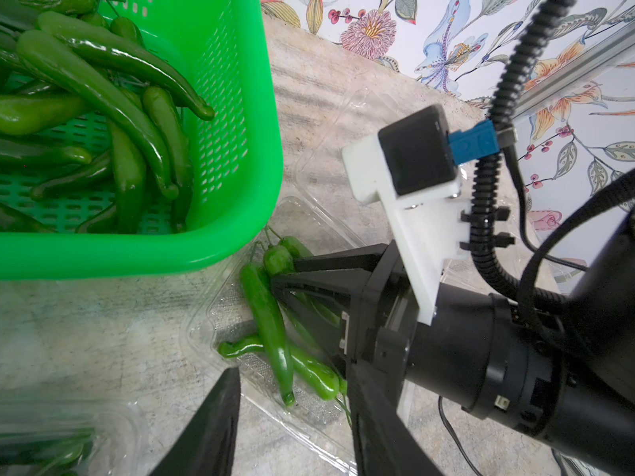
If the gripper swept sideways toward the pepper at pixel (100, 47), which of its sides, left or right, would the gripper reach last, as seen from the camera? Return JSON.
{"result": "left"}
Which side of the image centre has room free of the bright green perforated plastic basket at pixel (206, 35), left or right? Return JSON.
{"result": "right"}
